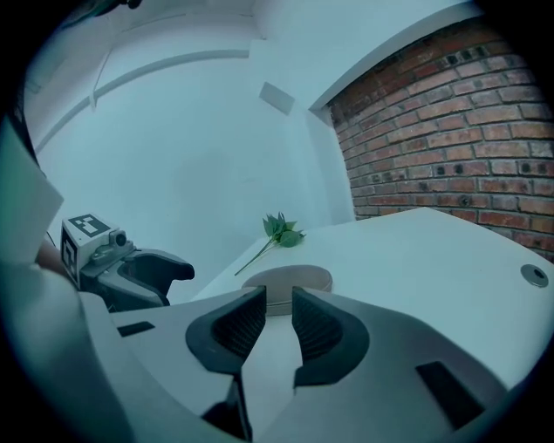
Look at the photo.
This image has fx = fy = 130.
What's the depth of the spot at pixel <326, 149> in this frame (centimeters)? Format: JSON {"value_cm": 70.5}
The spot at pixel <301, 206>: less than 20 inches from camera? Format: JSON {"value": false}
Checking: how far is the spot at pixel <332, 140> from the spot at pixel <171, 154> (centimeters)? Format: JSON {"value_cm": 93.6}
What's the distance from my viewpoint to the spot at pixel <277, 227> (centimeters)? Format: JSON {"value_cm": 49.2}
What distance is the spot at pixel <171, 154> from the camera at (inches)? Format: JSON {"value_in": 21.6}
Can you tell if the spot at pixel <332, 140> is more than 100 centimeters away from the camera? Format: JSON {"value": false}
